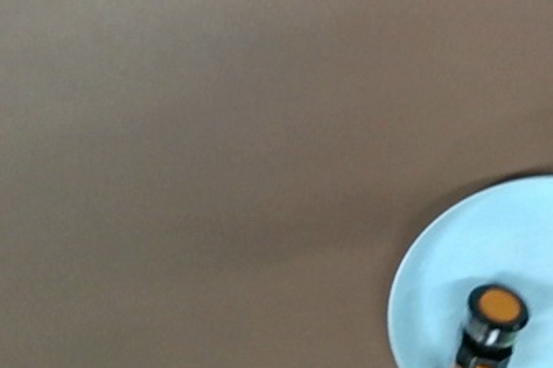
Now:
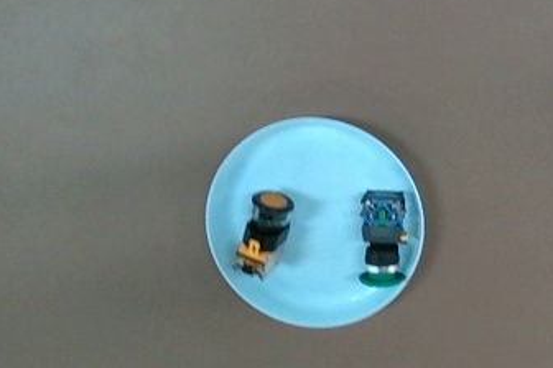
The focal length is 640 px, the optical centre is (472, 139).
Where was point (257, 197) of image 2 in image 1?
[473, 301]
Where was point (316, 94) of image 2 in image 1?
[542, 132]
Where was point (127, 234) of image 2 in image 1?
[278, 344]
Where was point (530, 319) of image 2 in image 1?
out of view
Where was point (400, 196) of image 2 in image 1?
out of view
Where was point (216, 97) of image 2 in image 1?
[385, 151]
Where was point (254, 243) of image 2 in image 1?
out of view
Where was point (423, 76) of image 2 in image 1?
out of view
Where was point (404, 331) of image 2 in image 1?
out of view
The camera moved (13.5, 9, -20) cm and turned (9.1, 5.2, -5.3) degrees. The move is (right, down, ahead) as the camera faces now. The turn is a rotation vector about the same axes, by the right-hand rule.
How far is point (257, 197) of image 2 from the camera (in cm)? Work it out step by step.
In image 1: (473, 301)
Lens distortion: small
Without the rotation = (473, 301) rotated by (-9.1, -5.2, 5.3) degrees = (392, 412)
Disparity in y = 412 − 197 = 215 px
Pixels from centre = 412 − 139 = 273 px
Depth = (focal length × move down − pixels from centre × move ahead) ÷ disparity = (640 × 9 − 273 × (-20)) ÷ 215 = (5760 − (-5460)) ÷ 215 = 11220 ÷ 215 = 52.2 cm
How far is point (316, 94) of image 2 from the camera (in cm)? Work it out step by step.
In image 1: (542, 132)
Lens distortion: small
Without the rotation = (542, 132) rotated by (-9.1, -5.2, 5.3) degrees = (480, 238)
Disparity in x = 480 − 316 = 164 px
Pixels from centre = 480 − 472 = 8 px
Depth = (focal length × move right − pixels from centre × move ahead) ÷ disparity = (640 × 13.5 − 8 × (-20)) ÷ 164 = (8640 − (-160)) ÷ 164 = 8800 ÷ 164 = 53.7 cm
